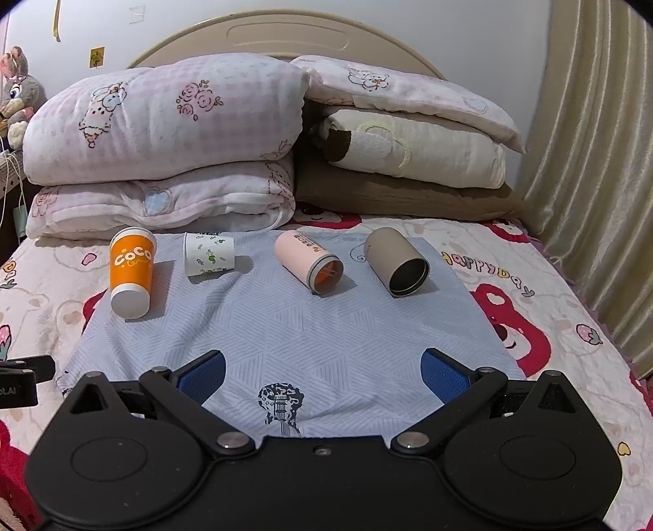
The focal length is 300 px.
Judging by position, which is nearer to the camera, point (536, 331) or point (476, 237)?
point (536, 331)

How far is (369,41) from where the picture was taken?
2.592 feet

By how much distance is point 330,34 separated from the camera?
766 millimetres

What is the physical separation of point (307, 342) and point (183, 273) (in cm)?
24.8

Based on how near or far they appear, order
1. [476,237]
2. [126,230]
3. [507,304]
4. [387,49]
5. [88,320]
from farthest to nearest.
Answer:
1. [387,49]
2. [476,237]
3. [507,304]
4. [126,230]
5. [88,320]

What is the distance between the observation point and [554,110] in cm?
83.1

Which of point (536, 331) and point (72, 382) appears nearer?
point (72, 382)

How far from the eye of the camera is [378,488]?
4.4cm

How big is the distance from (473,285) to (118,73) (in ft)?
3.097

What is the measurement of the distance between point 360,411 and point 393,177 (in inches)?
22.60

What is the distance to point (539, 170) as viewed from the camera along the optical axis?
0.984m

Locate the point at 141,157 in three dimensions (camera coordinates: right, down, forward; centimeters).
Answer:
(-33.7, -23.8, 46.2)

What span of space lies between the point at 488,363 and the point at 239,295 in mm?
386

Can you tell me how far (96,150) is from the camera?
0.417m

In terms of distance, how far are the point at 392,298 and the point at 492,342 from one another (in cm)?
17.9

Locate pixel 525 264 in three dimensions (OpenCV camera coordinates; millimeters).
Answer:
(527, -51, 657)

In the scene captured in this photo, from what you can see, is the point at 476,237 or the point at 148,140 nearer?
the point at 148,140

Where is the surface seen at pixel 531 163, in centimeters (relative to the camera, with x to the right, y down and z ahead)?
(93.2, -53.7, 103.6)

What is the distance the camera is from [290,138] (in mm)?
544

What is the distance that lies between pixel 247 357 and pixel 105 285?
329 millimetres

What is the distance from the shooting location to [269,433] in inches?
11.28

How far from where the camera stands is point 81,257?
1.633 feet

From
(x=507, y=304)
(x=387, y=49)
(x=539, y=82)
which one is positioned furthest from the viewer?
(x=539, y=82)
